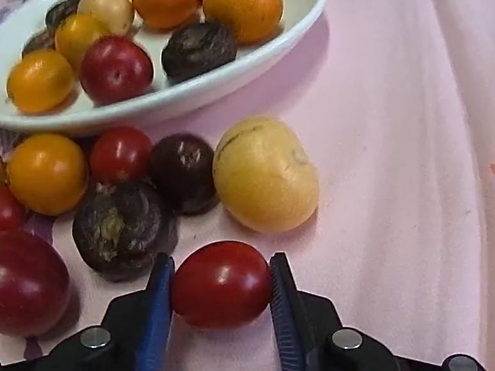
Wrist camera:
1. Would a person carrying the wrinkled dark fruit at pixel (123,224) over to the red tomato at pixel (221,284) have to move it toward the right or the left side of the photo?
right
2. The wrinkled dark fruit at pixel (123,224) stays put; if you carried the large pale yellow fruit at pixel (264,175) there, would you move it right or left across the image?
left
3. is the large pale yellow fruit at pixel (264,175) too wide for a gripper opening of 0.018 metres? Write 1 for yes and 0 for no.
1
4. To get the wrinkled dark fruit at pixel (123,224) onto the red tomato at pixel (221,284), is the required image direction down or up?
down
5. Which way, up or down in the image, would the red tomato at pixel (221,284) have to slide to end up at the large pale yellow fruit at pixel (264,175)?
up
